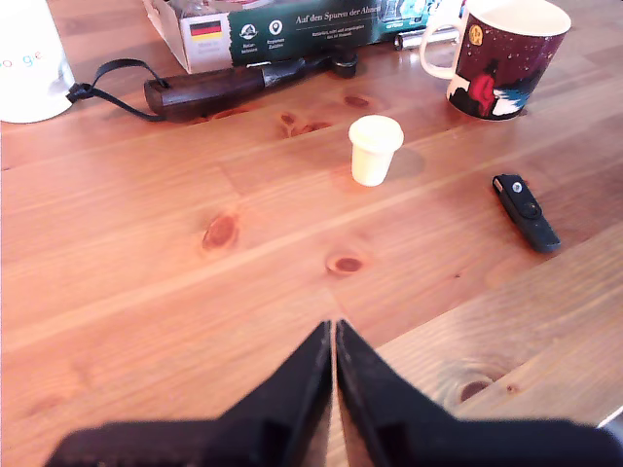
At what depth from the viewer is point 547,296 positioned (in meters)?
0.274

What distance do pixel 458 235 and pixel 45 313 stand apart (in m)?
0.258

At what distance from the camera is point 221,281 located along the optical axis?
0.880 ft

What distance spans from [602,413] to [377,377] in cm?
19.8

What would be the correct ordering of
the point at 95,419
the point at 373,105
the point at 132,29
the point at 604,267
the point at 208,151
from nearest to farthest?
the point at 95,419
the point at 604,267
the point at 208,151
the point at 373,105
the point at 132,29

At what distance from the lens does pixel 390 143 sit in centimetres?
29.8

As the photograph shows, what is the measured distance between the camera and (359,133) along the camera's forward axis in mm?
305

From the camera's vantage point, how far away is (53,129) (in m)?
0.352

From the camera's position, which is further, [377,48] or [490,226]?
[377,48]

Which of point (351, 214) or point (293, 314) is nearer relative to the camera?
point (293, 314)

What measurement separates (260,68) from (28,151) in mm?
195

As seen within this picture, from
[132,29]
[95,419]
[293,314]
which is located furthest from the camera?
[132,29]

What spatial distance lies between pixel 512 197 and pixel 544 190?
36 millimetres

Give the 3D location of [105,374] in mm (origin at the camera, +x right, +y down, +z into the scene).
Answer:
(-112, 68, 229)

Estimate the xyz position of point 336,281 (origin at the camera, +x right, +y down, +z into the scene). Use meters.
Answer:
(0.008, 0.024, 0.272)

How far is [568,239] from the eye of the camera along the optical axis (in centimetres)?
30.4

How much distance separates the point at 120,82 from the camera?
39.8 centimetres

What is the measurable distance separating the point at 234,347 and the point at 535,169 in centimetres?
26.8

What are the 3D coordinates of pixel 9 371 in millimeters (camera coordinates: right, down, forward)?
(-161, 66, 227)

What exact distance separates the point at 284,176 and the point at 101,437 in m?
0.284

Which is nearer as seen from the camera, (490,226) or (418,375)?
(418,375)

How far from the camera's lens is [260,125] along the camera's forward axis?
1.212ft

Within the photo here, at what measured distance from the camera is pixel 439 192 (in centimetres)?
32.8
